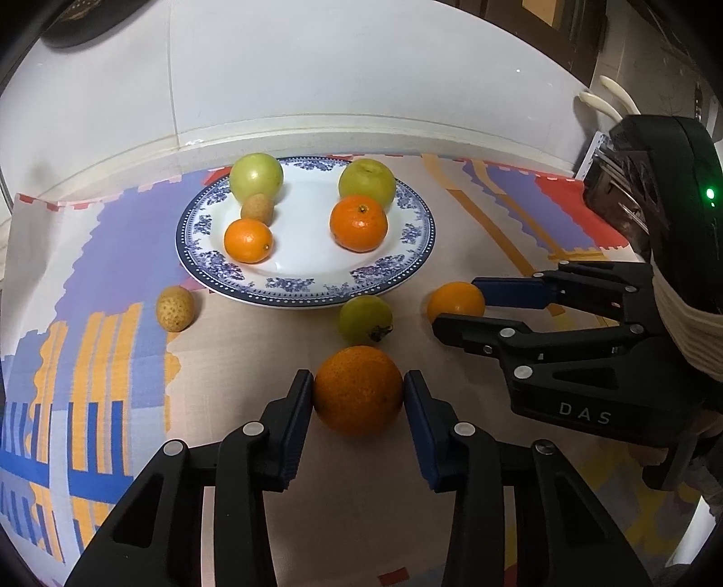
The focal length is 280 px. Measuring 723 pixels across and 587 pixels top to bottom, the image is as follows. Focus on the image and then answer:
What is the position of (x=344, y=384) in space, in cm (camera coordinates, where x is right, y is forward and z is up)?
(-0.5, 10.2, -2.9)

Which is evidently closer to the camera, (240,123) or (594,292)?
(594,292)

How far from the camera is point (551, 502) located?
1.62 inches

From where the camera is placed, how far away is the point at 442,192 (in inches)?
11.60

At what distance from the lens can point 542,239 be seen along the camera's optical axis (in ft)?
0.884

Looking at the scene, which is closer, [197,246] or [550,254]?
[197,246]

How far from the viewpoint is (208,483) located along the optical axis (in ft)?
0.198

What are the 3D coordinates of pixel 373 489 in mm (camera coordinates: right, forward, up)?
(7, 109, -85)

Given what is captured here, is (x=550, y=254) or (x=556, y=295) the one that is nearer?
(x=556, y=295)

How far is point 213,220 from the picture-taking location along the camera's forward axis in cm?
20.5

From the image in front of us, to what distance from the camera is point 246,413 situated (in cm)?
12.5

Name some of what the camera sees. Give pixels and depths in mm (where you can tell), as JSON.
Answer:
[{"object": "metal rack", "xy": [606, 199]}, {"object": "blue-patterned plate", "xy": [409, 258], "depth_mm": 193}, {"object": "small green fruit", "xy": [365, 319], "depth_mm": 142}, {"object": "large orange", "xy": [358, 389], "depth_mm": 101}, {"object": "smooth orange citrus", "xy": [454, 301], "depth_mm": 152}, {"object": "colourful patterned mat", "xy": [104, 289]}]

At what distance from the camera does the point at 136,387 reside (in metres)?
0.119

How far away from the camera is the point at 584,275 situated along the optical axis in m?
0.127

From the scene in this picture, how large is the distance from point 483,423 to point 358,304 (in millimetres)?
97

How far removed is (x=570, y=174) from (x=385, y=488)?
2.146ft

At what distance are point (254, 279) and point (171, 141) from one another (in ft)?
0.800

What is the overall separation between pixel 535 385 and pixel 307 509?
4.22 inches
